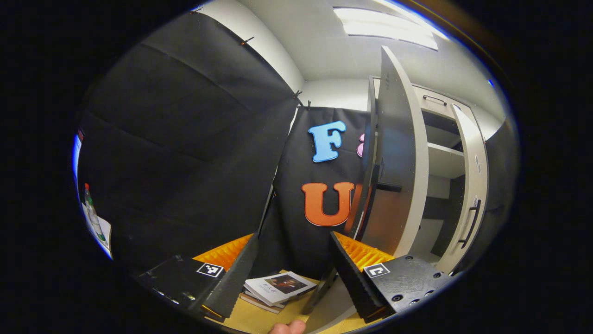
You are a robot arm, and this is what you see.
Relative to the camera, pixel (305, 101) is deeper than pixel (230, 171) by fifty-seven centimetres.
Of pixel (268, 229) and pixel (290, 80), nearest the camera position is pixel (268, 229).
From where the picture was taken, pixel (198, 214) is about fifty centimetres away.
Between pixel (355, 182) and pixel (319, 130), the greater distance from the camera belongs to pixel (319, 130).
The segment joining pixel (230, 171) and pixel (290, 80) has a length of one hundred seventy-one centimetres.
